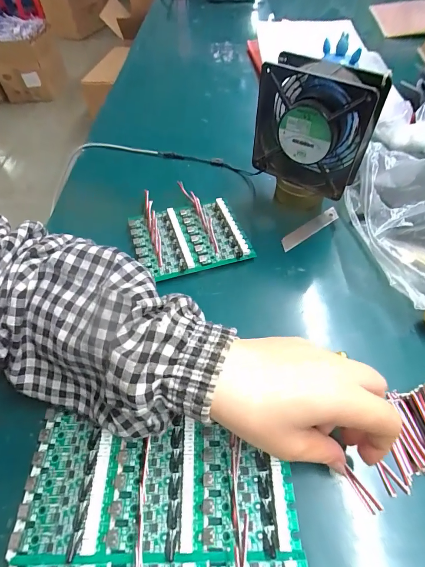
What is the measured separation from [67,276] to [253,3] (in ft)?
3.65

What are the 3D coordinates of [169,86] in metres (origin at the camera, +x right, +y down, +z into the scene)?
(-0.117, -0.531, 0.886)

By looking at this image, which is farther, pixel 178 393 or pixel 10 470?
pixel 10 470

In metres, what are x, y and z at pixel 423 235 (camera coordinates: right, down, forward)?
(0.210, -0.048, 0.328)

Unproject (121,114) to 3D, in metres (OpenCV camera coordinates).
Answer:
(-0.272, -0.503, 0.976)

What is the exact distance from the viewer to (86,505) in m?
0.23

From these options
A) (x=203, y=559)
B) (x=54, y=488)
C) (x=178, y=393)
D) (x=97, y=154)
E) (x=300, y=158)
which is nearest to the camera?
(x=178, y=393)

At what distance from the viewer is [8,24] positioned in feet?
6.64

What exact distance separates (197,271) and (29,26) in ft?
8.09

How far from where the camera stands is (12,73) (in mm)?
2032

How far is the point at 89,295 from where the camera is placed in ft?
0.76

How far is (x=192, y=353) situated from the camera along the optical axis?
193mm

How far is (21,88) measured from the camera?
211.7cm

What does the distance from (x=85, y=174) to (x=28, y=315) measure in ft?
1.14

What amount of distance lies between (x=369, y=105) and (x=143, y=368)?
29.2 centimetres

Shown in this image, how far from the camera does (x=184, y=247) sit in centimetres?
36.6

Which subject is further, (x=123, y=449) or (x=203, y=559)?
(x=123, y=449)

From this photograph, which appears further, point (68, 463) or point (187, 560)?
point (68, 463)

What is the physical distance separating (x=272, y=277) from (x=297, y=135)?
15.3 centimetres

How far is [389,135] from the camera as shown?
0.46 metres

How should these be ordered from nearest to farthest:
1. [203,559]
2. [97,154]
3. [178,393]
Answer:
[178,393] < [203,559] < [97,154]

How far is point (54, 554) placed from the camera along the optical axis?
21.3 centimetres

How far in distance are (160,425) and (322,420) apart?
101mm
